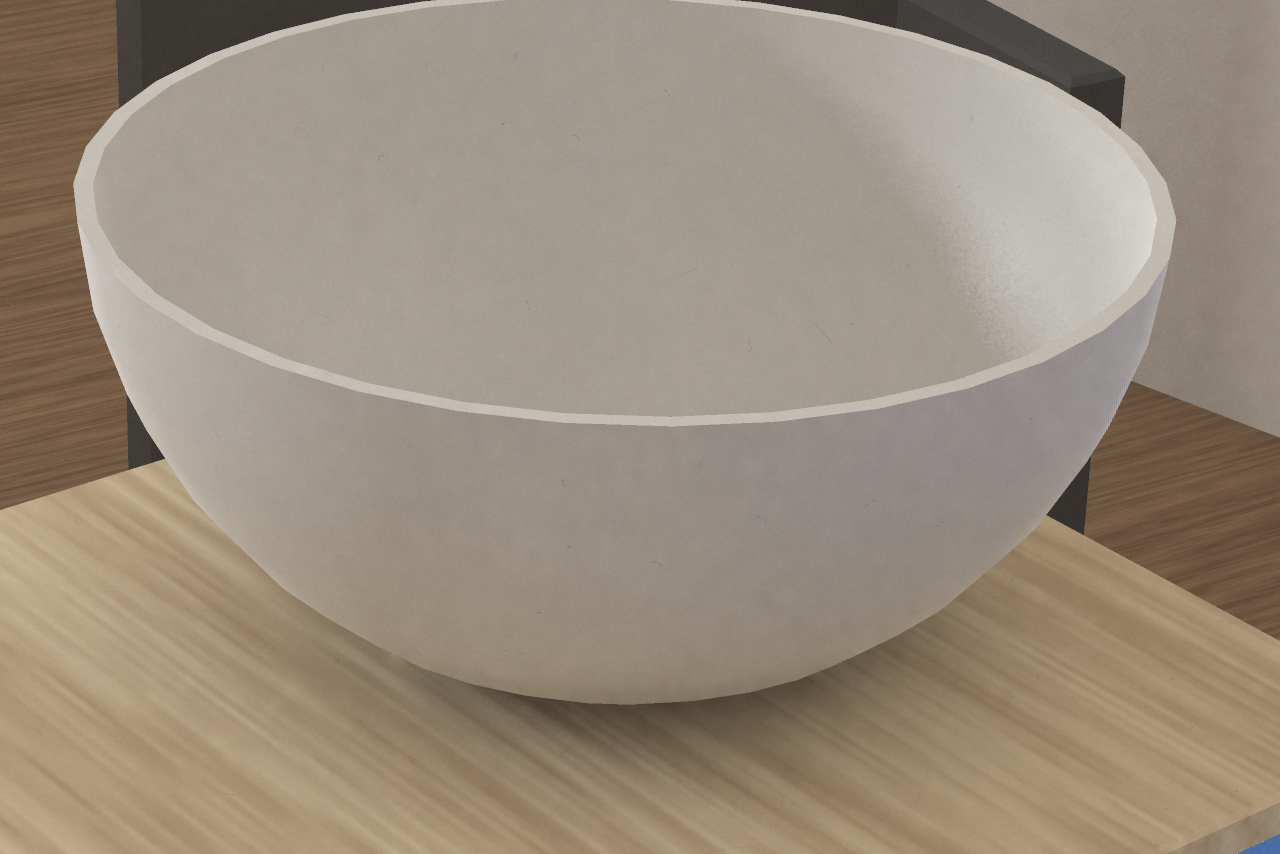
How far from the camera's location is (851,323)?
0.71m

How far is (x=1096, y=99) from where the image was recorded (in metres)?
2.24

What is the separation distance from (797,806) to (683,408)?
0.12 m

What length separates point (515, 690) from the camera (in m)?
0.62

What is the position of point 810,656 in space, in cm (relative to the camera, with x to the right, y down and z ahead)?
(2.6, 3.4, 61.2)

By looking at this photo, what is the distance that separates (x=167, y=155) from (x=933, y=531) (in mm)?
156

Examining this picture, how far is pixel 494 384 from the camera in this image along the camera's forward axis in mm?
711

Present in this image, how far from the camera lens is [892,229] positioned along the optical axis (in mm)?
708

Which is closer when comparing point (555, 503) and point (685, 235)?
point (555, 503)

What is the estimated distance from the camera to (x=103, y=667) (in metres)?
0.65

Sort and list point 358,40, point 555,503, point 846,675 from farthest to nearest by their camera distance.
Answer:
point 358,40
point 846,675
point 555,503

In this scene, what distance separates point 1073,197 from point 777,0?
2011 millimetres

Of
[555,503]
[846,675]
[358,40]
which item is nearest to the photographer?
[555,503]

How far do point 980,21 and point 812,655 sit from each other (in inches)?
67.77

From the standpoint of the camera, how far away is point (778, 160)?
717mm

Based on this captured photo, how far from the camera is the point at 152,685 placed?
640 millimetres

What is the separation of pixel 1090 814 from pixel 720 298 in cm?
14.2

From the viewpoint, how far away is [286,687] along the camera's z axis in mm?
641

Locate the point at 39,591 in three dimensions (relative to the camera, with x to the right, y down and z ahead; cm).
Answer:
(-9.8, 2.7, 66.6)

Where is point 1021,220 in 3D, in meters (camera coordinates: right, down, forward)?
(0.064, -0.035, 0.688)

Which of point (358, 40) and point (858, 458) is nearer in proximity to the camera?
point (858, 458)

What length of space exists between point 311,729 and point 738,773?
0.218 ft

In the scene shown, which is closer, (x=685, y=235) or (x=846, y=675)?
(x=846, y=675)
